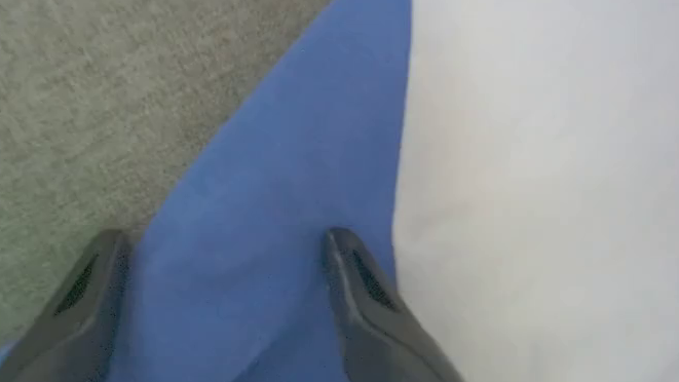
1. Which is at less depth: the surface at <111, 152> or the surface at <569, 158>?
the surface at <111, 152>
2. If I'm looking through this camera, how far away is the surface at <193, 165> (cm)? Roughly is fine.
approximately 9 cm
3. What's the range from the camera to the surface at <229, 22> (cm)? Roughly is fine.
approximately 10 cm
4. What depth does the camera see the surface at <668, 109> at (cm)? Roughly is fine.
approximately 14 cm
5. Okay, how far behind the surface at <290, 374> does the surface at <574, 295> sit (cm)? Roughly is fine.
approximately 3 cm
